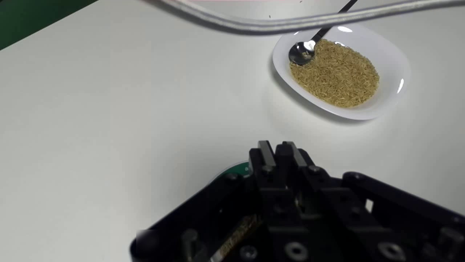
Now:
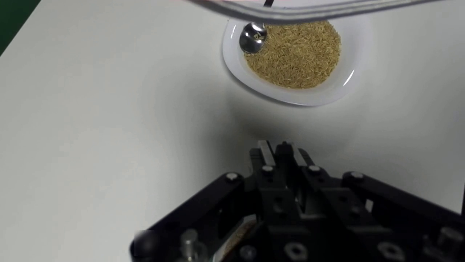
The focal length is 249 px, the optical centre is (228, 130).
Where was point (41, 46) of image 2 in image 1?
[122, 9]
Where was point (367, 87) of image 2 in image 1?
[395, 125]
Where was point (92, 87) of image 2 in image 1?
[150, 49]
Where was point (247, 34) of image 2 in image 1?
[297, 47]
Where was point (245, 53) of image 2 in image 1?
[291, 62]
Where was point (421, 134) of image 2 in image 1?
[443, 181]
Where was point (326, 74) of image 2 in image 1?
[360, 100]
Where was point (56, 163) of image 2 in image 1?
[93, 95]
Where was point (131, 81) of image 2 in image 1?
[185, 55]
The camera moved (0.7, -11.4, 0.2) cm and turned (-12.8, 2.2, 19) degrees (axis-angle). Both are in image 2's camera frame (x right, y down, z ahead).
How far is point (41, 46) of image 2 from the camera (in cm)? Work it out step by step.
Same point in image 1: (122, 9)
Lens distortion: small
With the camera's turn undone = (122, 9) rotated by (12.8, -2.2, -19) degrees = (46, -19)
Shift in y = -19 - 46 = -65 px
Pixels from centre = -19 - 130 = -149 px
Depth = (focal length * move down - pixels from centre * move ahead) / shift = (249 * (-11.4) - (-149) * 0.2) / (-65) = (-2838.6 - (-29.8)) / (-65) = -2808.8 / (-65) = 43.2 cm
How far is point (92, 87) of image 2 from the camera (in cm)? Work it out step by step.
Same point in image 1: (150, 49)
Lens distortion: small
With the camera's turn undone = (150, 49) rotated by (12.8, -2.2, -19) degrees = (97, 17)
Shift in y = 17 - 87 = -70 px
Pixels from centre = 17 - 130 = -113 px
Depth = (focal length * move down - pixels from centre * move ahead) / shift = (249 * (-11.4) - (-113) * 0.2) / (-70) = (-2838.6 - (-22.6)) / (-70) = -2816 / (-70) = 40.2 cm
